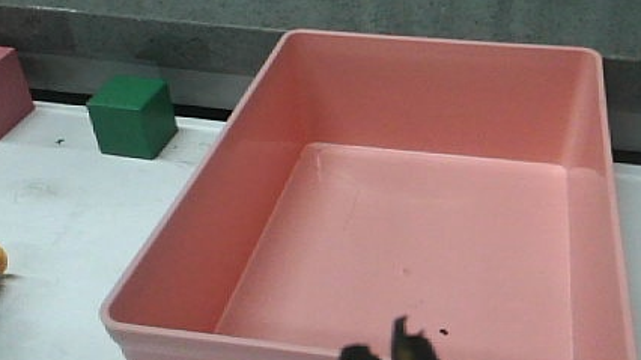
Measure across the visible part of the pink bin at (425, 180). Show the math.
Real size ~ 23.5 cm
Edges: (164, 216), (624, 284)
Apparent size = sqrt((624 - 164)**2 + (284 - 216)**2) = 465 px
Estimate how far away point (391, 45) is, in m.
0.558
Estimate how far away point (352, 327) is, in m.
0.460
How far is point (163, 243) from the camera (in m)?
0.387
